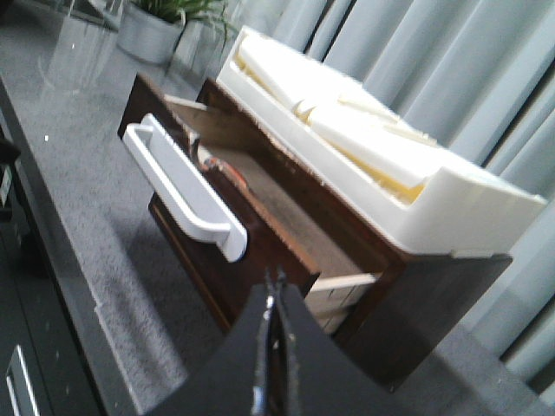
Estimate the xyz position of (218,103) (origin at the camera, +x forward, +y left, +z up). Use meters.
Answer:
(0.527, 0.078, 0.118)

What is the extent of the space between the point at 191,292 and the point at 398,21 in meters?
0.796

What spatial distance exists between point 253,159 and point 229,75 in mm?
130

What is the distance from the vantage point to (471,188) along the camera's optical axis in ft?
1.071

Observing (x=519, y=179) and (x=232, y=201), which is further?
(x=519, y=179)

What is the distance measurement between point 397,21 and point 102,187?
75.1 cm

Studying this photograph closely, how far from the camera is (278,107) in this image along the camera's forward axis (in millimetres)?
439

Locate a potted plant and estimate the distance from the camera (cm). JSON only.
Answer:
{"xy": [160, 26], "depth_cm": 121.6}

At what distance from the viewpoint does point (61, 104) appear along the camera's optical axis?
0.735 m

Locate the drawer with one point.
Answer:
[277, 217]

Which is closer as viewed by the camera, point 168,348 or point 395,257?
point 395,257

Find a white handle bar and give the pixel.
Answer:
[177, 185]

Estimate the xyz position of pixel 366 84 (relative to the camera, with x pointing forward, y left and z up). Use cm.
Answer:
(95.5, -19.2, 25.7)

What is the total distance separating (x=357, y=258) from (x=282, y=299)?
0.398 metres

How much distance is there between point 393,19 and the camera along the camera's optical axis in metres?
0.972

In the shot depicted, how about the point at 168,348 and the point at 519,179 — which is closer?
the point at 168,348

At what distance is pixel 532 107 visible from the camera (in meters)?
0.737

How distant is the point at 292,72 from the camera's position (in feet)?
1.530

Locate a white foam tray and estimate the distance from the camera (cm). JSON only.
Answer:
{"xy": [364, 139], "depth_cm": 36.9}

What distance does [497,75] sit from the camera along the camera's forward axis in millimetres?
795

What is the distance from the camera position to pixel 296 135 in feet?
1.373
